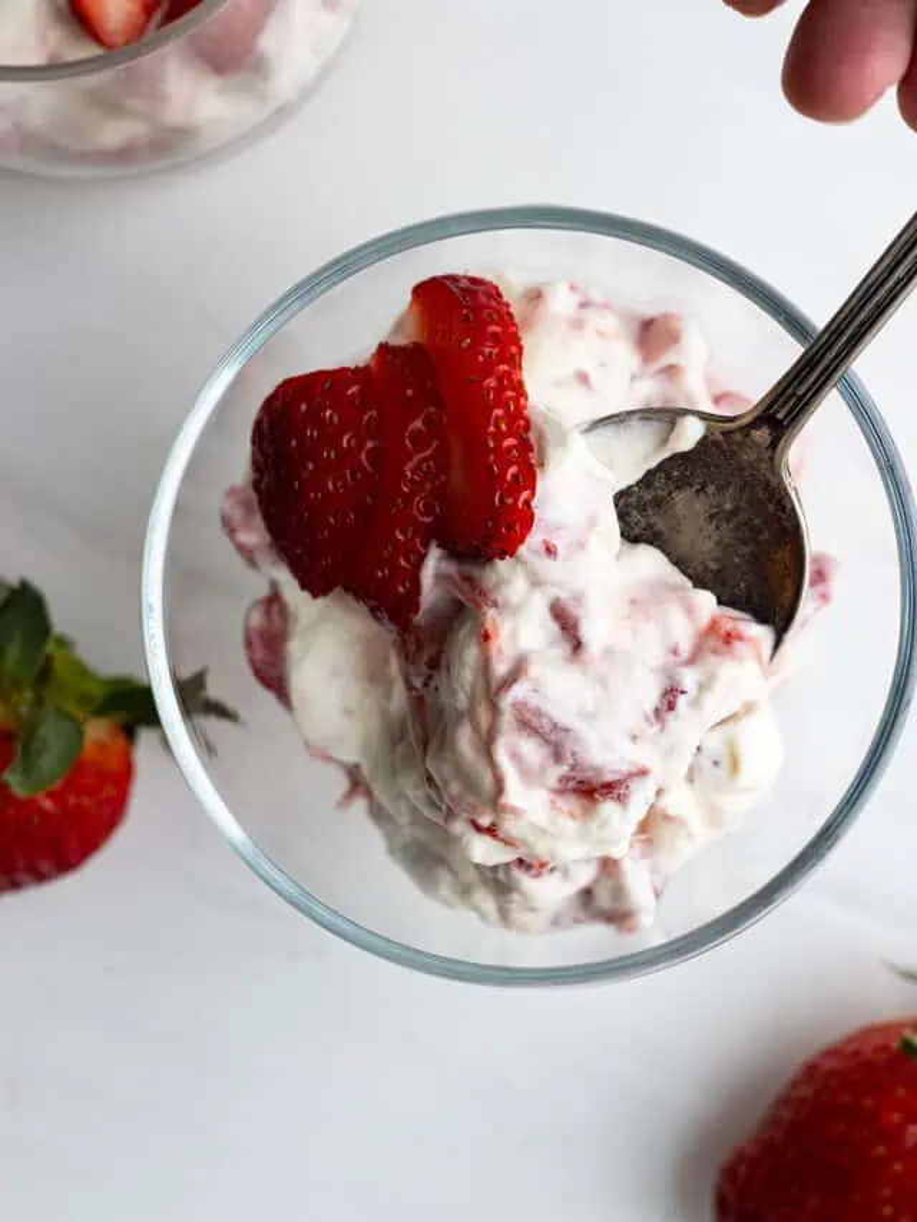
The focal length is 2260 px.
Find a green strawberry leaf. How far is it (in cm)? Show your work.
Position in the image: (72, 681)
Opposite edges: (52, 639), (88, 715)
Apparent size = √((88 − 52)² + (715 − 639)²) = 84 px
True size ≈ 1.2 cm
Depth = focal length × true size ÷ apparent size = 2260 × 1.2 ÷ 84 = 32.3 cm
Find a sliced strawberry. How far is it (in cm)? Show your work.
Position in the image: (480, 416)
Opposite edges: (460, 275), (497, 559)
Apparent size = √((497 − 460)² + (559 − 275)²) = 286 px
True size ≈ 3.4 cm
Depth = focal length × true size ÷ apparent size = 2260 × 3.4 ÷ 286 = 26.9 cm
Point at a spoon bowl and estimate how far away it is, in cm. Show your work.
Position in the image: (721, 512)
Opposite edges: (635, 414), (798, 606)
Apparent size = √((798 − 635)² + (606 − 414)²) = 252 px
True size ≈ 3.2 cm
Depth = focal length × true size ÷ apparent size = 2260 × 3.2 ÷ 252 = 28.7 cm
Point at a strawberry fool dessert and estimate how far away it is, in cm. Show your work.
Position in the image: (503, 602)
Opposite edges: (411, 298), (623, 929)
Apparent size = √((623 − 411)² + (929 − 298)²) = 666 px
True size ≈ 8.1 cm
Depth = focal length × true size ÷ apparent size = 2260 × 8.1 ÷ 666 = 27.5 cm
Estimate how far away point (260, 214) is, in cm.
32.8
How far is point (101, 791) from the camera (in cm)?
32.2
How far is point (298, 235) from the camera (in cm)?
32.8
